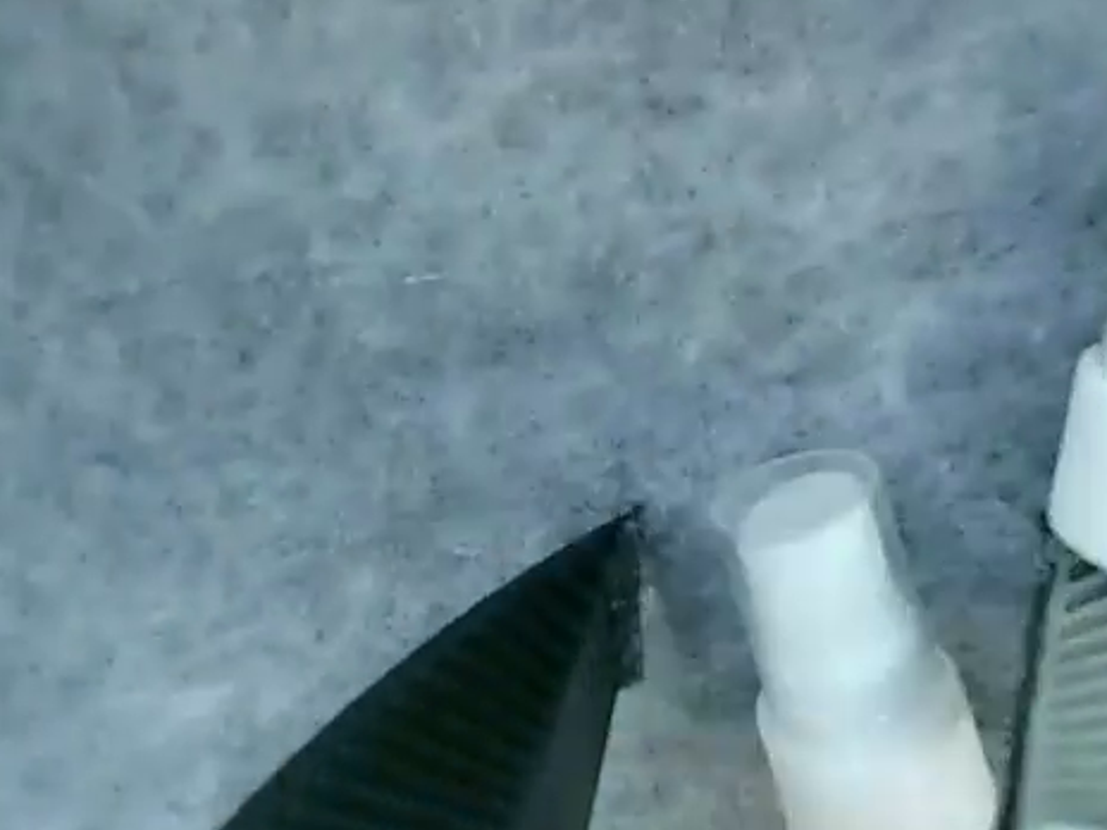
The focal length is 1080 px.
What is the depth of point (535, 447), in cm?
11.0
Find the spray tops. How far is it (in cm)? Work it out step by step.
Location: (857, 700)
Opposite edges: (762, 740), (961, 682)
Apparent size = sqrt((961 - 762)^2 + (740 - 682)^2) = 207 px
Physical size: about 2.1 cm
Distance = focal length * physical size / apparent size = 1080 * 2.1 / 207 = 11.0 cm
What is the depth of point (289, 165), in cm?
9.9
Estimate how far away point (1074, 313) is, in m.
0.101
